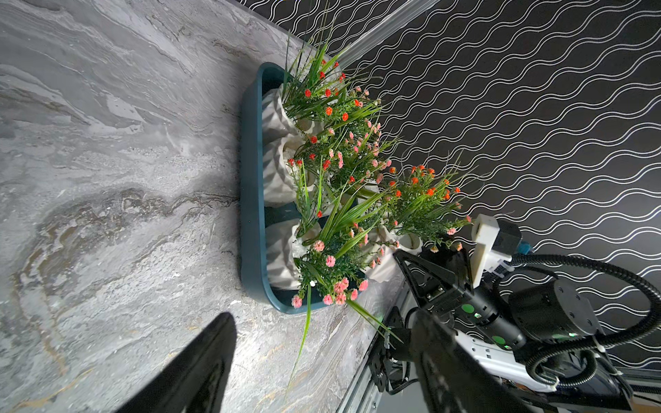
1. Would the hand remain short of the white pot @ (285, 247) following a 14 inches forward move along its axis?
No
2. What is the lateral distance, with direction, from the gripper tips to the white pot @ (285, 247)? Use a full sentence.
The side offset from the fingertips to the white pot @ (285, 247) works out to 2 inches left.
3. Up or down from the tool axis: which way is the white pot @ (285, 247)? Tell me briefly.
The gripper should go down.
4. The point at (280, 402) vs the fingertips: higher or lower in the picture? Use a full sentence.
The point at (280, 402) is lower in the picture.
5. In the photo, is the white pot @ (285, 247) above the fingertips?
Yes.
